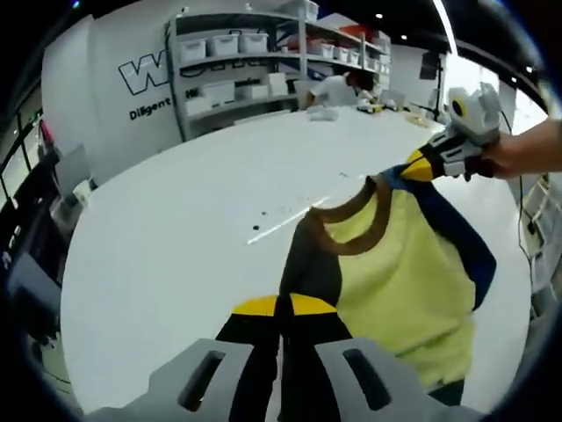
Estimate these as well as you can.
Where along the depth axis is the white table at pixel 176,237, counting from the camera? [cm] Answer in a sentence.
Along the camera's viewing axis, the white table at pixel 176,237 is 26.7 cm out.

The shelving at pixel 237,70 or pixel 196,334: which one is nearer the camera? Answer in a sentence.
Between pixel 196,334 and the shelving at pixel 237,70, the nearer to the camera turns out to be pixel 196,334.

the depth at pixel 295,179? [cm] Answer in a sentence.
Pixel 295,179 has a depth from the camera of 37.8 cm.

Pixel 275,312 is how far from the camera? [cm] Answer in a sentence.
The camera is separated from pixel 275,312 by 8.9 cm.

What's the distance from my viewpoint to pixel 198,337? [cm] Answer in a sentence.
Relative to the camera, pixel 198,337 sits at a depth of 15.5 cm.

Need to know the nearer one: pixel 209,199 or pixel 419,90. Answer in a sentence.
Of pixel 209,199 and pixel 419,90, the camera is closer to pixel 209,199.

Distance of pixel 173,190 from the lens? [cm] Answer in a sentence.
The distance between the lens and pixel 173,190 is 37.5 cm.

